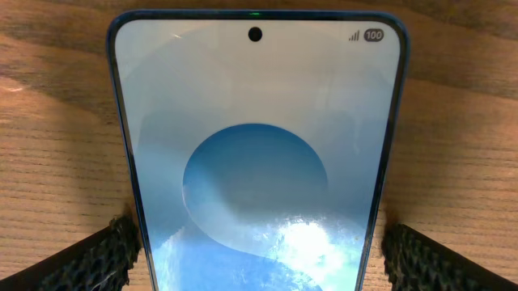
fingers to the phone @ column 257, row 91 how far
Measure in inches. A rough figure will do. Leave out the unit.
2

